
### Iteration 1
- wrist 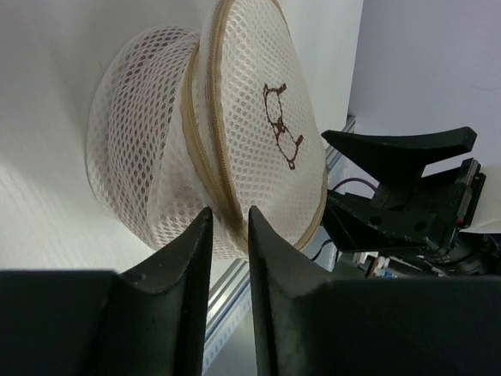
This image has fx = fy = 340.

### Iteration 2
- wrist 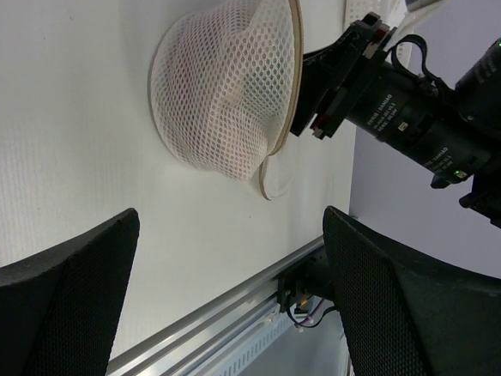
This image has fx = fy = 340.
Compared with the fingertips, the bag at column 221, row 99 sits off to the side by 0.006 m to the left.
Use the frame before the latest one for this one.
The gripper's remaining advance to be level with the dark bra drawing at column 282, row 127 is 0.071 m.
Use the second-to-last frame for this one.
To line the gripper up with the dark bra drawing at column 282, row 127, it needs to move 0.033 m to the right.
